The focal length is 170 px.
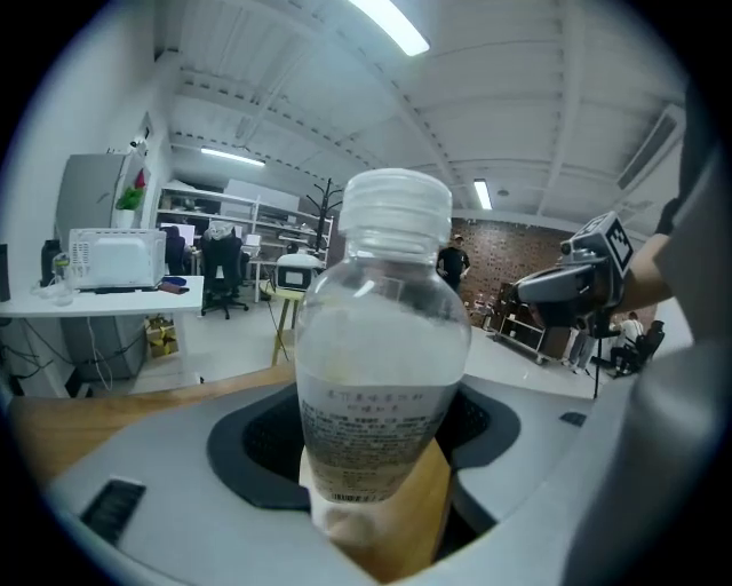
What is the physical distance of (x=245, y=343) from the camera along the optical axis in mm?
1462

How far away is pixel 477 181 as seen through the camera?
2.142m

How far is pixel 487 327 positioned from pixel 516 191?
2.879 metres

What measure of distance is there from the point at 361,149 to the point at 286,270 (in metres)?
2.791

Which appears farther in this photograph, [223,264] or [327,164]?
[327,164]

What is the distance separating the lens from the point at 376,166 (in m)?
3.068

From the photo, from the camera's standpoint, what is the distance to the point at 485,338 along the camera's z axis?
2.868m

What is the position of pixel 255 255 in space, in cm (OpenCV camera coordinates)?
(-186.1, -57.9, 255.0)

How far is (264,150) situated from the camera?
256.0 centimetres

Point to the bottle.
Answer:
[384, 343]

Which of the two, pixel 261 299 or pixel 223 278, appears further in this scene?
pixel 261 299

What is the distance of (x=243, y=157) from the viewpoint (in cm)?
212.7

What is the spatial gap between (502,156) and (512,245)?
7.560ft

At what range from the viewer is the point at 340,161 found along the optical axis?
9.888 ft

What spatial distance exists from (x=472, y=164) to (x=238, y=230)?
4210 mm

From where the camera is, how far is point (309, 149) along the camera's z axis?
8.556ft

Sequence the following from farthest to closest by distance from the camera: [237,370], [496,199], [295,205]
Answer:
1. [295,205]
2. [496,199]
3. [237,370]

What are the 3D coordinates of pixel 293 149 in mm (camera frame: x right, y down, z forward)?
(-1411, -2695, 2591)
